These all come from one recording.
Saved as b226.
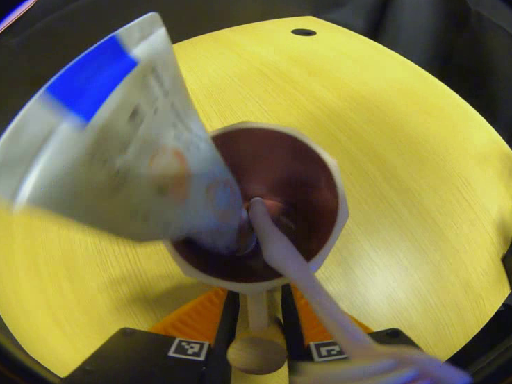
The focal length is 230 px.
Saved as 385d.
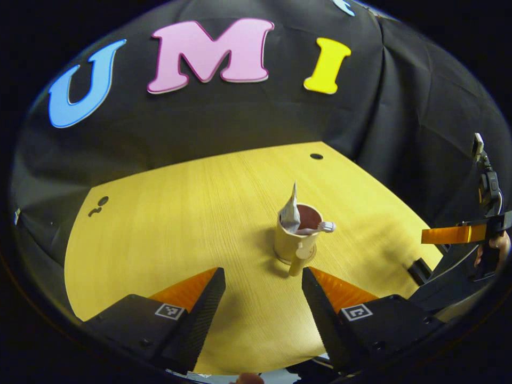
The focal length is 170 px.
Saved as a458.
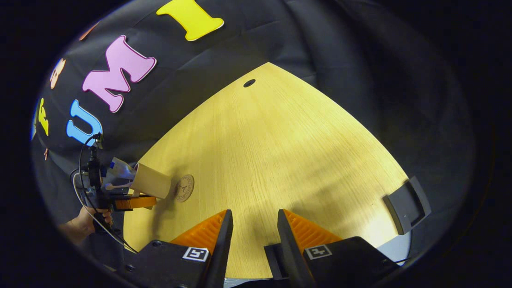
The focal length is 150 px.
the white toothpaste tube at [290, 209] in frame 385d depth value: 22.9 centimetres
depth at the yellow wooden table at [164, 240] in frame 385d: 33.5 centimetres
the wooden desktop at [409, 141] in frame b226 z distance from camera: 21.0 centimetres
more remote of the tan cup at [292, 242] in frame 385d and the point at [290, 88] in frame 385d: the point at [290, 88] in frame 385d
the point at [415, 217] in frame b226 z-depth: 17.6 centimetres
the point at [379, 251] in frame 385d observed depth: 29.7 centimetres
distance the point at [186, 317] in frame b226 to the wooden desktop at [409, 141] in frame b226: 28.1 centimetres
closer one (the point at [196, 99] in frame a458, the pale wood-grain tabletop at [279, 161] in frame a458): the pale wood-grain tabletop at [279, 161] in frame a458
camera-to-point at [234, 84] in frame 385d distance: 41.4 centimetres
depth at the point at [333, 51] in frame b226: 29.5 centimetres
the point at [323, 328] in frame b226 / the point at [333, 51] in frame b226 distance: 42.2 centimetres
